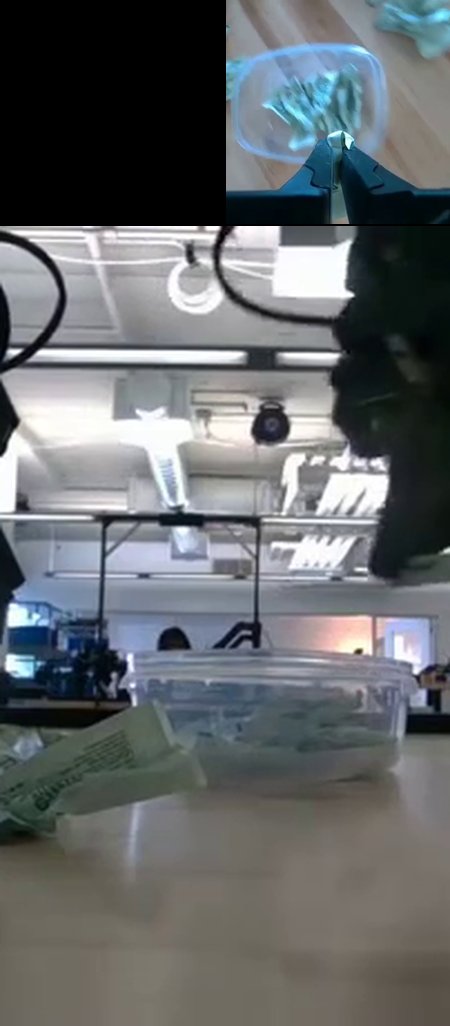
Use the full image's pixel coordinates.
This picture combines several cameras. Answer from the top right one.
1. Tell me the distance from the camera to the spot at pixel column 350, row 44.
(a) 25.1 inches
(b) 8.1 inches
(c) 14.2 inches
(d) 44.4 inches
(b) 8.1 inches
2. Which has the larger depth value, the spot at pixel column 354, row 111 or the packet located at column 339, row 141?
(a) the packet located at column 339, row 141
(b) the spot at pixel column 354, row 111
(b) the spot at pixel column 354, row 111
3. Need the farther of the spot at pixel column 405, row 114 and the spot at pixel column 274, row 120 from the camera.
(a) the spot at pixel column 405, row 114
(b) the spot at pixel column 274, row 120
(b) the spot at pixel column 274, row 120
4. which one is more distant the spot at pixel column 325, row 152 or the spot at pixel column 226, row 18
(a) the spot at pixel column 325, row 152
(b) the spot at pixel column 226, row 18
(b) the spot at pixel column 226, row 18
5. What is the direct line distance between the spot at pixel column 350, row 44 and the packet located at column 339, row 141?
(a) 5.2 inches
(b) 2.4 inches
(a) 5.2 inches
6. For the log: distance between the spot at pixel column 405, row 114 and the spot at pixel column 354, row 111?
(a) 1.2 inches
(b) 1.8 inches
(c) 0.5 inches
(d) 0.7 inches
(b) 1.8 inches
7. How far away from the viewer does the spot at pixel column 238, row 93 sit?
(a) 9.9 inches
(b) 6.7 inches
(c) 4.5 inches
(d) 3.0 inches
(a) 9.9 inches
